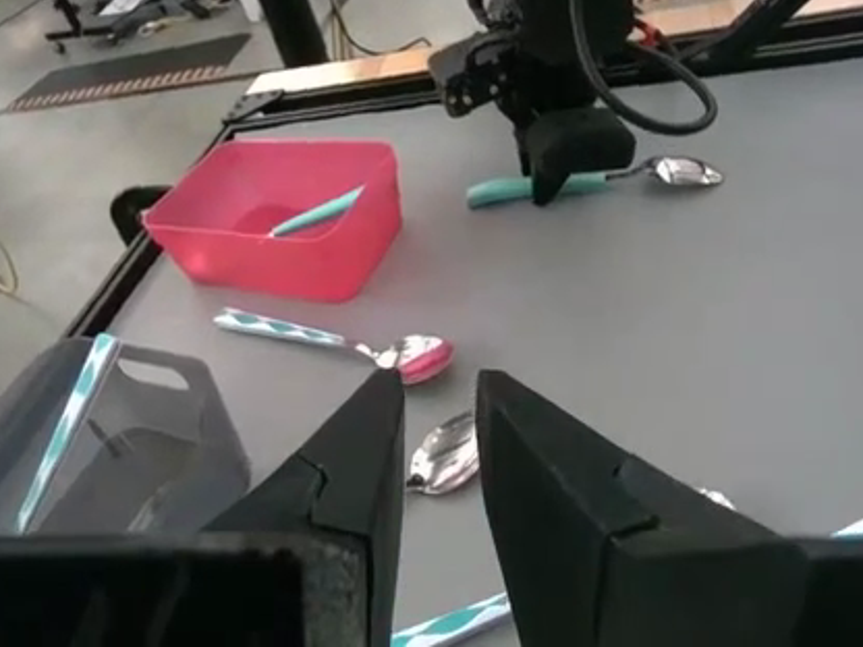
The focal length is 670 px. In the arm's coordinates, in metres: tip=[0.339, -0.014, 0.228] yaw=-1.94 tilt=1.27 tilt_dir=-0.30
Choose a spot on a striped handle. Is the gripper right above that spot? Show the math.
Striped handle: pixel (241, 322)
Going straight down, the gripper lands: below the picture
Gap right in the picture ≈ -0.169 m
Gap up in the picture ≈ 0.307 m
Picture right, in the arm's axes = (cos(yaw), sin(yaw)) = (cos(-1.94), sin(-1.94)) = (-0.361, -0.933)
Picture up, in the arm's axes = (-sin(yaw), cos(yaw)) = (0.933, -0.361)
Move = gap right × picture right + gap up × picture up = -0.169 × (-0.361, -0.933) + 0.307 × (0.933, -0.361) = (0.347, 0.047) m
New position = tip + move = (0.339, -0.014) + (0.347, 0.047) = (0.686, 0.033) m
Distance to move = √(0.347² + 0.047²) = 0.350 m
Lined up (within 0.02 m)? 0.350 ≥ 0.02, so no
